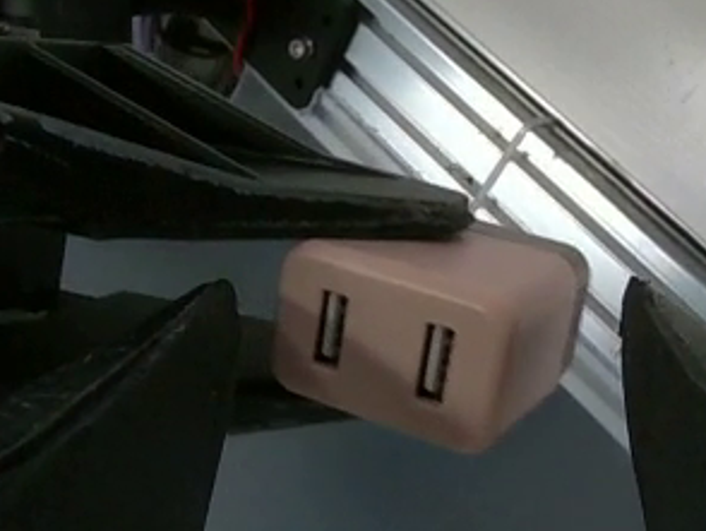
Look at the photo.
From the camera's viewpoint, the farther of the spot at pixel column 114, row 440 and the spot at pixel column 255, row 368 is the spot at pixel column 255, row 368.
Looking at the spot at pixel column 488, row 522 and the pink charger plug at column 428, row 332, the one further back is the spot at pixel column 488, row 522.
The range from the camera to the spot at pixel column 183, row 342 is 123 mm.
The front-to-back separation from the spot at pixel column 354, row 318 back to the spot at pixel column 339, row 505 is 430 mm.
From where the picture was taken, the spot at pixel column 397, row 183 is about 169 mm away.
